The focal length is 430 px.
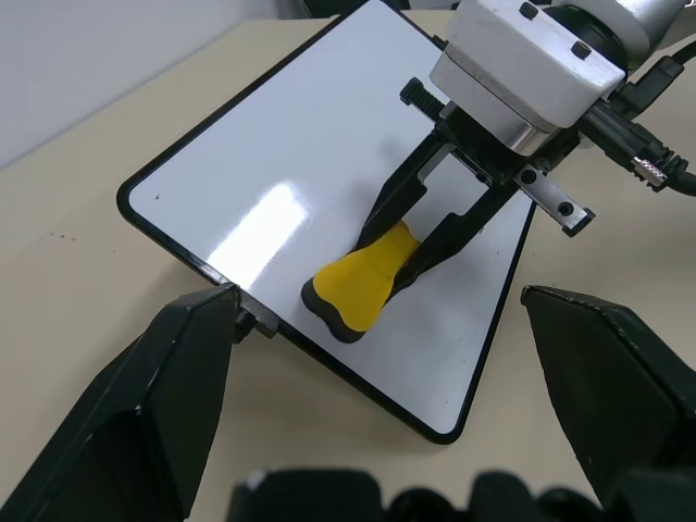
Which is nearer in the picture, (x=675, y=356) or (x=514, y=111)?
(x=675, y=356)

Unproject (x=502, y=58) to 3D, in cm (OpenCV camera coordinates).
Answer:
(4.5, -6.0, 12.5)

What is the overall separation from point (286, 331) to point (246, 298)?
0.077 feet

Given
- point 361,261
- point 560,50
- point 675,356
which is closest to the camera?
point 675,356

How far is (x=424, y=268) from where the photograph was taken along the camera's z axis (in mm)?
194

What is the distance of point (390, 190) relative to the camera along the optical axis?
0.646ft

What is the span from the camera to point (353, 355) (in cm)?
20.6

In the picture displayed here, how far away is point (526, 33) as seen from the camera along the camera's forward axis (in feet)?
0.392

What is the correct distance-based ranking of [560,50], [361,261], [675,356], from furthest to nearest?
[361,261]
[560,50]
[675,356]

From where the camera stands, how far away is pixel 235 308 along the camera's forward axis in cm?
10.4

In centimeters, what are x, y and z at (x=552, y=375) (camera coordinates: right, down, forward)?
(4.4, 2.4, 9.1)

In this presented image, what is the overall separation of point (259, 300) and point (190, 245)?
0.132 feet

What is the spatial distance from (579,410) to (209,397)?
7.0 cm

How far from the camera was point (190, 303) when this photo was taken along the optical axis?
0.260 ft

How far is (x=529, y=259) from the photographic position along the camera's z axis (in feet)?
0.927

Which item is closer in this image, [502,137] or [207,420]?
[207,420]

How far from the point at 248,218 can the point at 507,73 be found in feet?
0.440

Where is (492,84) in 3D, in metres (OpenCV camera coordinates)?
(0.045, -0.056, 0.133)

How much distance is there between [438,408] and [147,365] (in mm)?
179

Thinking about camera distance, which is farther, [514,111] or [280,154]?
[280,154]

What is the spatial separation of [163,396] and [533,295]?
0.082m

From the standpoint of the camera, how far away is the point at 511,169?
0.562ft

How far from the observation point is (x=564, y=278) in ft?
0.877
